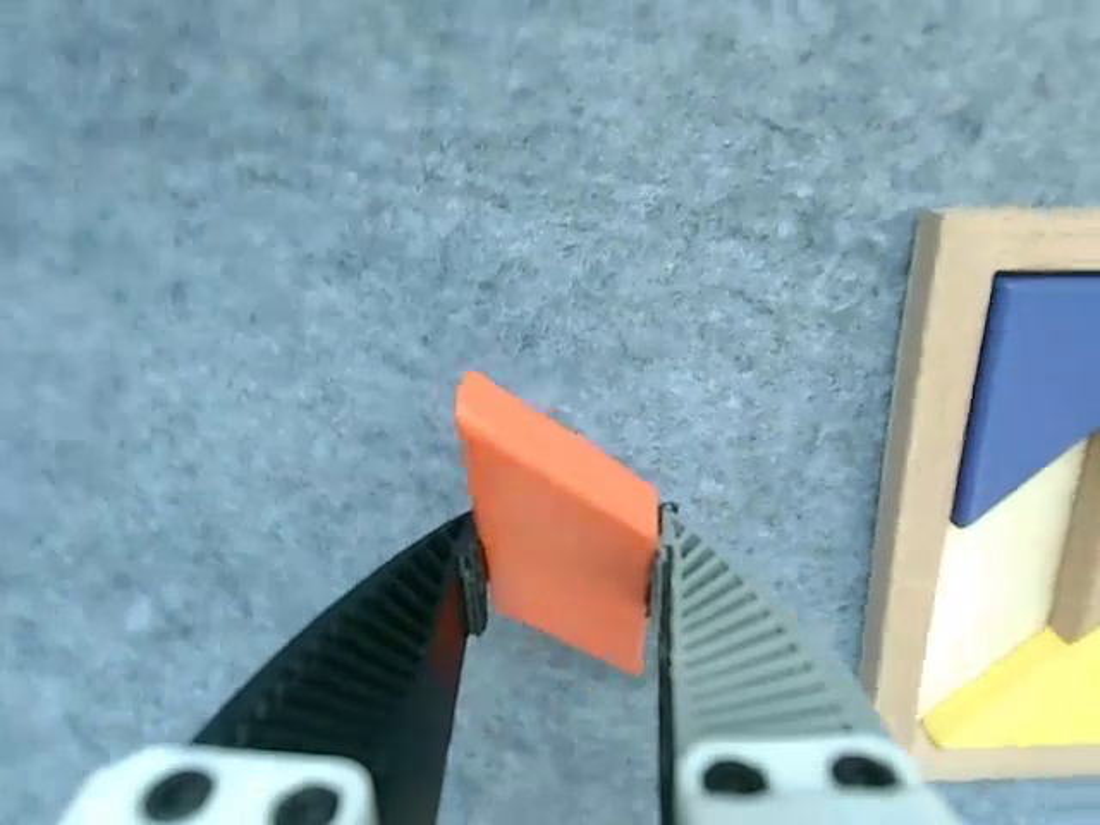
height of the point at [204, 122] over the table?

Approximately 0 mm.

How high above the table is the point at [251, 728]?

Approximately 75 mm.

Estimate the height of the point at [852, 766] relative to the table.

Approximately 81 mm.

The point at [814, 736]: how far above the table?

Approximately 77 mm.

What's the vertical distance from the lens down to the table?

Approximately 139 mm.

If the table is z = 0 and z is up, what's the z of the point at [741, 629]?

Approximately 58 mm.

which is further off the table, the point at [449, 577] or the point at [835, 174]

The point at [449, 577].

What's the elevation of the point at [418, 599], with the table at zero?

Approximately 50 mm.

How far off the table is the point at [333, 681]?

Approximately 67 mm.

